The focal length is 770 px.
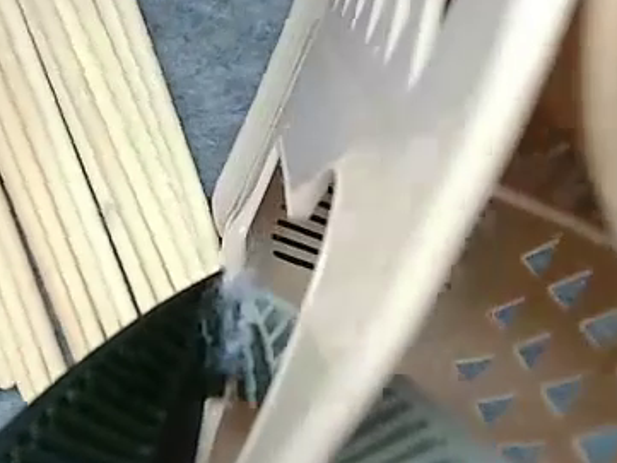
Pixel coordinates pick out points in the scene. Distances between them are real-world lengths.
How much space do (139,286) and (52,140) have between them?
0.050 metres

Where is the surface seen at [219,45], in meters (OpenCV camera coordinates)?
(-0.024, -0.050, 0.203)

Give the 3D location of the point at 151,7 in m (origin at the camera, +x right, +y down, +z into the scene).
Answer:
(-0.041, -0.059, 0.199)

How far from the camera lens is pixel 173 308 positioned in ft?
0.410

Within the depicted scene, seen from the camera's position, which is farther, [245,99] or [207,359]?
[245,99]

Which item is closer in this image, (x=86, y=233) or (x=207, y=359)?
(x=207, y=359)

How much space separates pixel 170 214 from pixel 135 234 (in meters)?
0.012

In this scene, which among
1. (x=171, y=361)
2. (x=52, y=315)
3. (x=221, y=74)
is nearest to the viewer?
(x=171, y=361)

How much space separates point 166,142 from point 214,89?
20 millimetres

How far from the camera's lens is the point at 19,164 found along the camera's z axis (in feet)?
0.704

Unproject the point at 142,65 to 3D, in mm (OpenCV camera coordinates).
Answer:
(-45, -45, 204)

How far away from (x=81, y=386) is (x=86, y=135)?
121mm

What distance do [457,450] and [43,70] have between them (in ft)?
0.524

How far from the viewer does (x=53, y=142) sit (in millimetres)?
212

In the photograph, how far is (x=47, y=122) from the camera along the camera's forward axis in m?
0.210

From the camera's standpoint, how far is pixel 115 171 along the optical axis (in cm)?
21.5

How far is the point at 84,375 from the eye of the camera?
4.18 inches

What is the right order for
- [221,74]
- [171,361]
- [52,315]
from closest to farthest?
[171,361] < [221,74] < [52,315]

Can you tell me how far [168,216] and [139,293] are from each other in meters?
0.026

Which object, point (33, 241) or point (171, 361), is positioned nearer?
point (171, 361)

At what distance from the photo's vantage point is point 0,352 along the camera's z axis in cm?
23.7

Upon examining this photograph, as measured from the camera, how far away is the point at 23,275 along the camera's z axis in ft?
0.747

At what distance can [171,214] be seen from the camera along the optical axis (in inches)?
8.68
